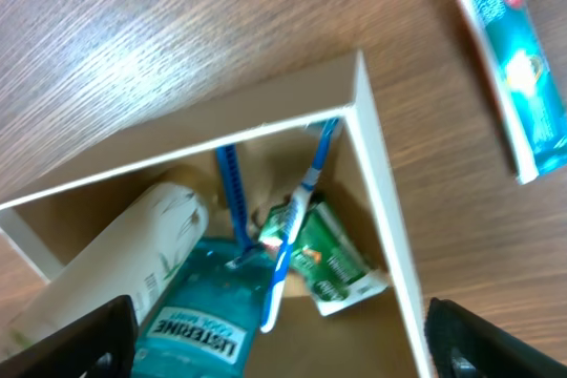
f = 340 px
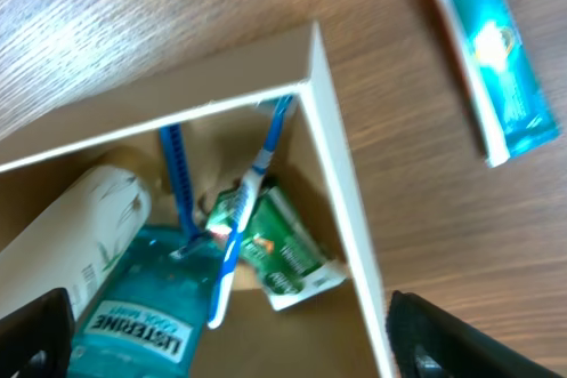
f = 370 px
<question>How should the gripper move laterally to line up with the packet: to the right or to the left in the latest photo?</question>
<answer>right</answer>
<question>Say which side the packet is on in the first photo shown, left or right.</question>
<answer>right</answer>
